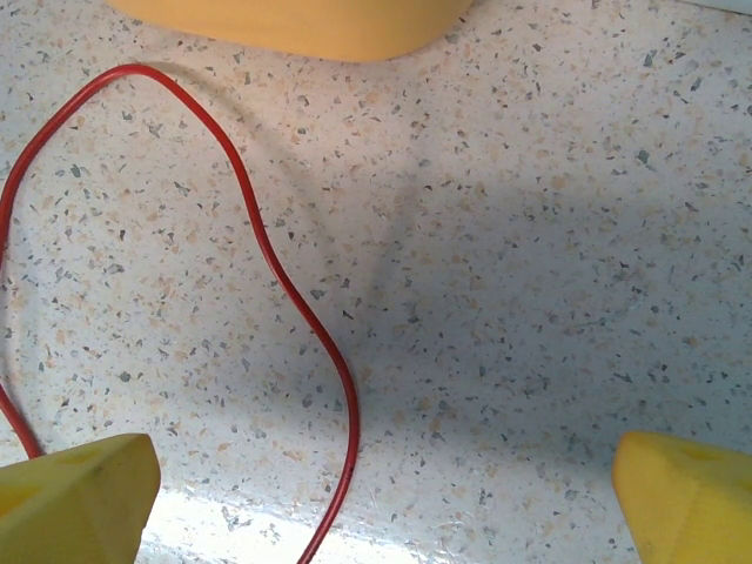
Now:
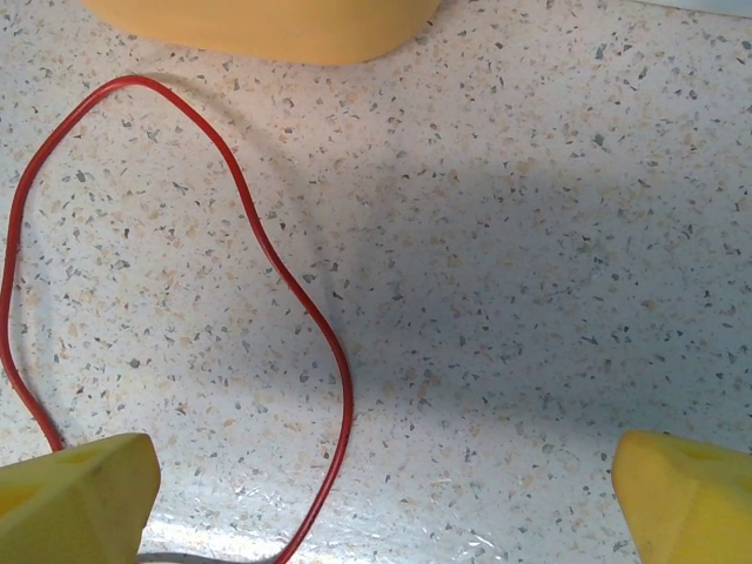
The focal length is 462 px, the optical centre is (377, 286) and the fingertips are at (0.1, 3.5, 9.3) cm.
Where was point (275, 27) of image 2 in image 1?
[292, 16]
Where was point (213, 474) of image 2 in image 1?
[204, 501]
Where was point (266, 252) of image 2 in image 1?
[269, 262]
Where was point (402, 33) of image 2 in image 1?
[432, 28]
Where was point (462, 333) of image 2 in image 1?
[482, 362]
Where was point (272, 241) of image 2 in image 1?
[278, 251]
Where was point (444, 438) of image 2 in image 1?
[458, 477]
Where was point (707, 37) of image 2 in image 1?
out of view
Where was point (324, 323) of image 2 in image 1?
[331, 344]
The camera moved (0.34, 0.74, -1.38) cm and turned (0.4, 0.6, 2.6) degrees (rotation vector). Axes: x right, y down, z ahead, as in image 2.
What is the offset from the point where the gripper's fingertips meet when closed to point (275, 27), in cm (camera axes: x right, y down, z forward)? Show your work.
In image 1: (292, 16)
Lens distortion: small
With the camera's turn undone = (292, 16) rotated by (-0.4, -0.6, -2.6) degrees = (275, 24)
Disparity in y = 24 - 27 = -3 px, too small to triangulate
Estimated depth: about 13.3 cm
Right of the camera: about -3.0 cm
Down from the camera: about -7.6 cm
Offset = (right, down, depth) - fingertips = (-3.0, -7.6, 13.3) - (0.1, 3.5, 9.3) = (-3.1, -11.1, 4.0) cm
Between the fingers? no
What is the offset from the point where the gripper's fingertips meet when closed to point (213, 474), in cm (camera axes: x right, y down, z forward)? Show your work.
In image 1: (204, 501)
Lens distortion: small
With the camera's turn undone = (204, 501) rotated by (-0.4, -0.6, -2.6) degrees = (208, 514)
Disparity in y = 514 - 474 = 40 px
Pixels from centre = 514 - 286 = 228 px
Depth = (focal length * move down - pixels from centre * move ahead) / disparity = (462 * 0.74 - 228 * (-1.38)) / 40 = (341.88 - (-314.64)) / 40 = 656.52 / 40 = 16.4 cm
Right of the camera = (x - centre x) * depth / focal length = (213 - 377) * 16.4 / 462 = -5.8 cm
Down from the camera = (y - centre y) * depth / focal length = (474 - 286) * 16.4 / 462 = 6.7 cm
Offset = (right, down, depth) - fingertips = (-5.8, 6.7, 16.4) - (0.1, 3.5, 9.3) = (-5.9, 3.2, 7.1) cm
Between the fingers? no
